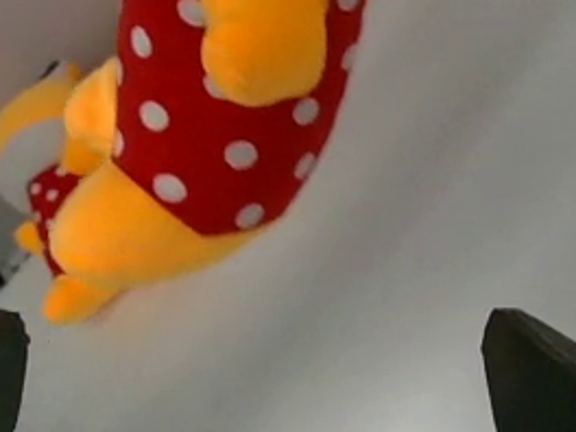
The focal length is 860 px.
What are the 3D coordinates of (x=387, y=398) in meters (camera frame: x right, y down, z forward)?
(0.055, 0.102, 0.481)

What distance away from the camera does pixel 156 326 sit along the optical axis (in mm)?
585

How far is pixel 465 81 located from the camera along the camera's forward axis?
544 millimetres

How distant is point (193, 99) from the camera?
0.208m

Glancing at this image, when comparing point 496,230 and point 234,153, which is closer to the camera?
point 234,153

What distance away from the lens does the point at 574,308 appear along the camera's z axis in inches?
17.74

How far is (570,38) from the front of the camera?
521 mm

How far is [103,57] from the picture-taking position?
718 millimetres

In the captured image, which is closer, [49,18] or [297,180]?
[297,180]

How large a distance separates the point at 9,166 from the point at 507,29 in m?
0.356

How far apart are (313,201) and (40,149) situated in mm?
198

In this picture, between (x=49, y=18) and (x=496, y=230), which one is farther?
(x=49, y=18)

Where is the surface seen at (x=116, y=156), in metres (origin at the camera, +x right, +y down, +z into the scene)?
(-0.046, -0.016, 0.229)

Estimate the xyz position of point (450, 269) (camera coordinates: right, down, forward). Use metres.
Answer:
(0.094, 0.031, 0.495)

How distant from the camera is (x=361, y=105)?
0.577 meters

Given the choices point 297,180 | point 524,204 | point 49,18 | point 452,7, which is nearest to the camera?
point 297,180

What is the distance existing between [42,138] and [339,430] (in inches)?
11.43

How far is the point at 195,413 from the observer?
0.539 metres

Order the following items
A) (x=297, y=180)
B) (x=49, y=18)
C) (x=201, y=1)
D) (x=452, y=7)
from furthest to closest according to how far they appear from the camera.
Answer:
(x=49, y=18)
(x=452, y=7)
(x=297, y=180)
(x=201, y=1)

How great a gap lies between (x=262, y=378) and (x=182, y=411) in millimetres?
60

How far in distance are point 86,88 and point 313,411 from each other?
28.2 centimetres

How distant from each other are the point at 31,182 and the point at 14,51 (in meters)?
0.126

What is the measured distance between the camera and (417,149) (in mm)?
541
